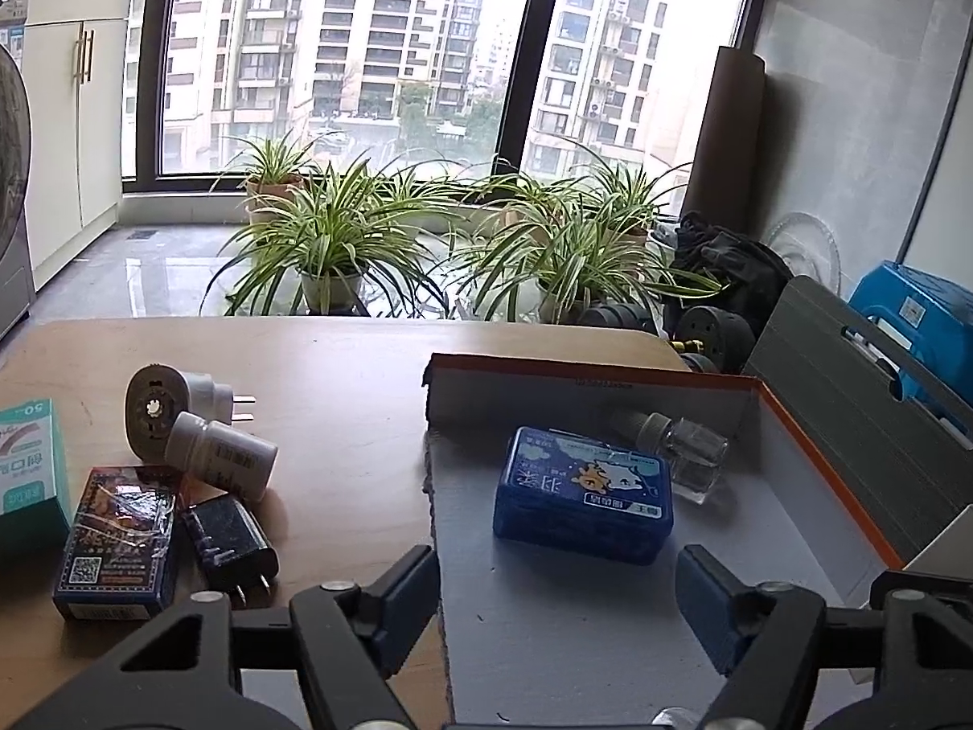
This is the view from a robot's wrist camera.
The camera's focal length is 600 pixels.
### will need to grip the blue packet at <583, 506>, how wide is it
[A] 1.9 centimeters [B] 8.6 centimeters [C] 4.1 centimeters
B

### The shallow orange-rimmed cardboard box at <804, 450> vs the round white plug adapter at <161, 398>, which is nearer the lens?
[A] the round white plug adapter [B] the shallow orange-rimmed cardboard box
A

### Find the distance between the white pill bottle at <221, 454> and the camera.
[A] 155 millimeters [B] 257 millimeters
B

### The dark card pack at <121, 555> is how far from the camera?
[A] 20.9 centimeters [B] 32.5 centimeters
A

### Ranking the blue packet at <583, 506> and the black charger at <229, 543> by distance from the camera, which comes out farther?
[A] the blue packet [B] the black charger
A

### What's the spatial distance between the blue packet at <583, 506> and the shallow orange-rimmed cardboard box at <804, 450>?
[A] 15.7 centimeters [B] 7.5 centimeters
A

